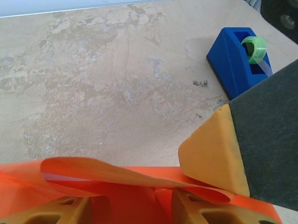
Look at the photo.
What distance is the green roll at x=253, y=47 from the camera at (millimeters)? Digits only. 325
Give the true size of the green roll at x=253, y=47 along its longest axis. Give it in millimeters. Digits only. 44
